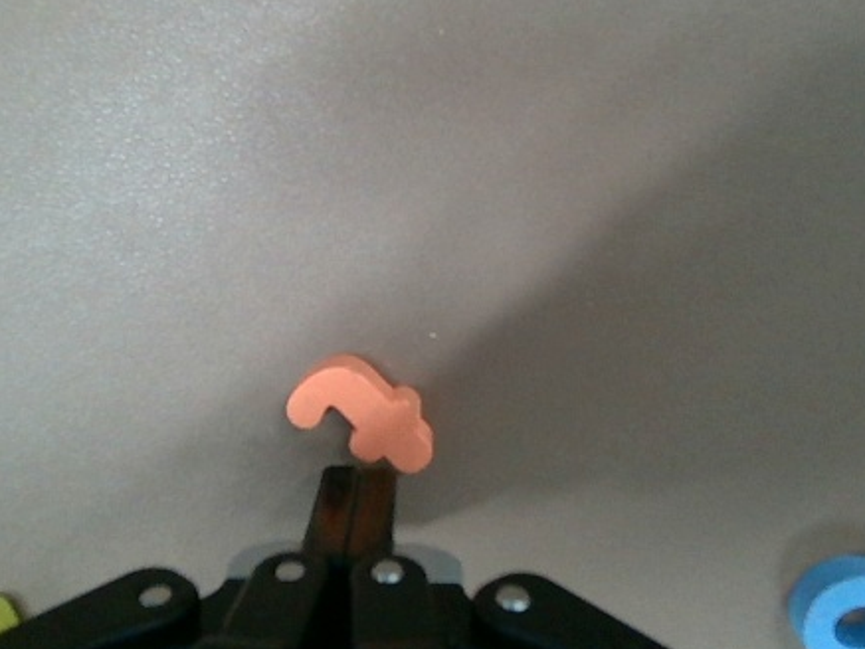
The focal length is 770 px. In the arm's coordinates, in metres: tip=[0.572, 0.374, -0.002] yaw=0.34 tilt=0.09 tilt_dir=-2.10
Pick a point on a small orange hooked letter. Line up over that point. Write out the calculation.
Small orange hooked letter: pixel (361, 418)
Where the gripper would land: (364, 507)
Gap right in the picture ≈ 0.001 m
Gap up in the picture ≈ 0.023 m
Picture right, in the arm's axes = (cos(yaw), sin(yaw)) = (cos(0.34), sin(0.34)) = (0.943, 0.333)
Picture up, in the arm's axes = (-sin(yaw), cos(yaw)) = (-0.333, 0.943)
Move = gap right × picture right + gap up × picture up = 0.001 × (0.943, 0.333) + 0.023 × (-0.333, 0.943) = (-0.007, 0.022) m
Target = tip + move = (0.572, 0.374) + (-0.007, 0.022) = (0.565, 0.396) m
Length of the move = √((-0.007)² + 0.022²) = 0.023 m
Lined up before moving (within 0.02 m)? 0.023 ≥ 0.02, so no
